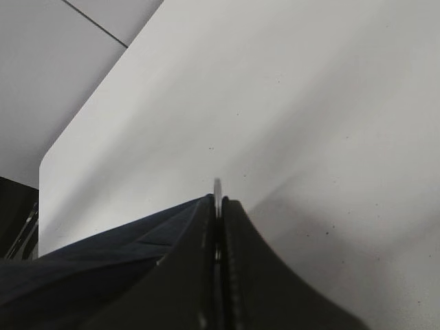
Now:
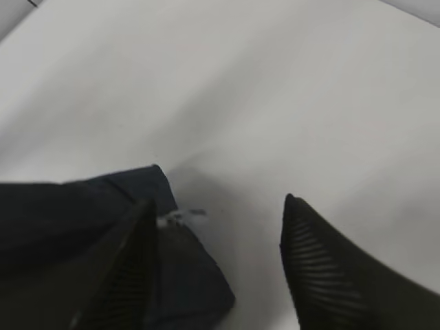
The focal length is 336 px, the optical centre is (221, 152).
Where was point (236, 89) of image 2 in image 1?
[309, 90]
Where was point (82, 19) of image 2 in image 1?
[153, 50]
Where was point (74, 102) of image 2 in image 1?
[150, 125]
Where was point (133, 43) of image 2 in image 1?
[201, 63]
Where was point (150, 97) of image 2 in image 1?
[220, 111]
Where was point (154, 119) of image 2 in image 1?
[225, 132]
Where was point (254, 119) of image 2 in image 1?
[332, 119]
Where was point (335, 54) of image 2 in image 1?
[423, 35]
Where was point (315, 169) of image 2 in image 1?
[413, 165]
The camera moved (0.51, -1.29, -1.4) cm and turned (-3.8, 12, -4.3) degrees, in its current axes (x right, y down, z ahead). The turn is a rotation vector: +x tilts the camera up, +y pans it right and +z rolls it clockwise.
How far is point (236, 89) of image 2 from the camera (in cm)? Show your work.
In image 1: (309, 90)
Lens distortion: small
Corrected for the turn = (309, 90) rotated by (3.8, -12, 4.3) degrees = (243, 73)
Parallax in y = 73 - 89 = -16 px
Pixels from centre = 73 - 152 = -79 px
Depth = (focal length * move down - pixels from centre * move ahead) / parallax = (336 * (-1.29) - (-79) * (-1.4)) / (-16) = (-433.44 - 110.6) / (-16) = -544.04 / (-16) = 34.0 cm
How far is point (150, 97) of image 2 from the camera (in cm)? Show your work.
In image 1: (220, 111)
Lens distortion: small
Corrected for the turn = (220, 111) rotated by (3.8, -12, 4.3) degrees = (152, 84)
Parallax in y = 84 - 97 = -13 px
Pixels from centre = 84 - 152 = -68 px
Depth = (focal length * move down - pixels from centre * move ahead) / parallax = (336 * (-1.29) - (-68) * (-1.4)) / (-13) = (-433.44 - 95.2) / (-13) = -528.64 / (-13) = 40.7 cm
